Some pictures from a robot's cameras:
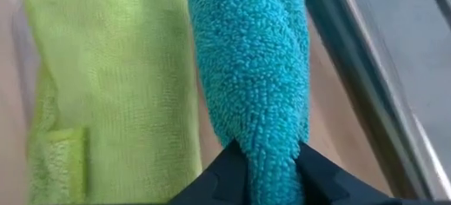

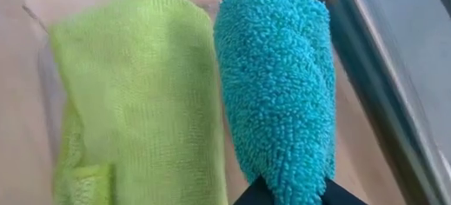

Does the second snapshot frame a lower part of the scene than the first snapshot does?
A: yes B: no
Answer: B
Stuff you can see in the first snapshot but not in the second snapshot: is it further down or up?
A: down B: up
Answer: A
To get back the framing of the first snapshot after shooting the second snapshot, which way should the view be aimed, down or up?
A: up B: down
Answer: B
